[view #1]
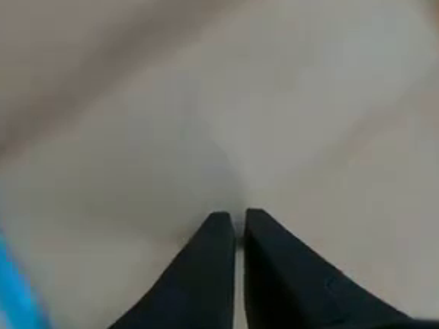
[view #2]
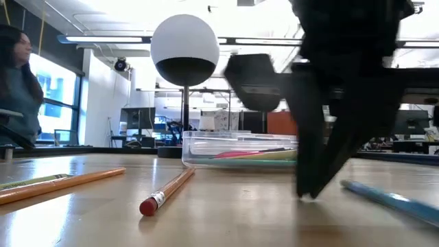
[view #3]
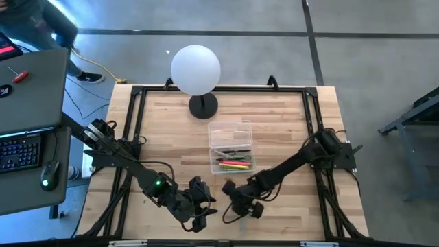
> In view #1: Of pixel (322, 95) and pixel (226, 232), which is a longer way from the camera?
pixel (322, 95)
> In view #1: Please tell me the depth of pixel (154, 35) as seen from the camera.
0.108 m
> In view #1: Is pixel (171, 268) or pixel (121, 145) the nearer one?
pixel (171, 268)
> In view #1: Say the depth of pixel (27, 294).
0.101 m
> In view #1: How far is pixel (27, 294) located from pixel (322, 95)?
0.078 m
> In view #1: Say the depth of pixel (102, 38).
0.105 m
